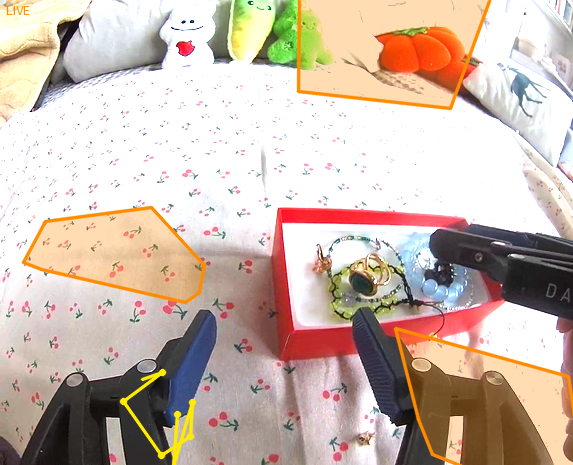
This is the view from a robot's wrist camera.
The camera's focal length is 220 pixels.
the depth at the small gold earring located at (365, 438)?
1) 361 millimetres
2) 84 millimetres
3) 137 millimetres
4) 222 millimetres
3
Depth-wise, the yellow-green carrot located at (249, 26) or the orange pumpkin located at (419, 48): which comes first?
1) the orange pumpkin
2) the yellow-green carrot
2
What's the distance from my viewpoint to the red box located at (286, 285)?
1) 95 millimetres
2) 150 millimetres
2
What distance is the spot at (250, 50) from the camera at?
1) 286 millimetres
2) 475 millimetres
2
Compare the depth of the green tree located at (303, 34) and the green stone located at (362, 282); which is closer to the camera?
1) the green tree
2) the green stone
2
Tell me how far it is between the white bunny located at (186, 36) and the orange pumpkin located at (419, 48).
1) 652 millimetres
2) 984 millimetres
1
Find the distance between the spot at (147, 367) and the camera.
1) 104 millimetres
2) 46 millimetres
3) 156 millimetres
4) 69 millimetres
4
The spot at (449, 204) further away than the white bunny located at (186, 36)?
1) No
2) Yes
1
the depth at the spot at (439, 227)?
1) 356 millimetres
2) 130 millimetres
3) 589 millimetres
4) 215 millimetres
4
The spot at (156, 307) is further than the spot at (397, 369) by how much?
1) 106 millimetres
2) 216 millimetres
1
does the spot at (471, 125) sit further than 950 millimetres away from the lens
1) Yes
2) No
2
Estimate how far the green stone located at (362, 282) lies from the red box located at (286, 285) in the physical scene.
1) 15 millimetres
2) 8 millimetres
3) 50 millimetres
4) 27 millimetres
3
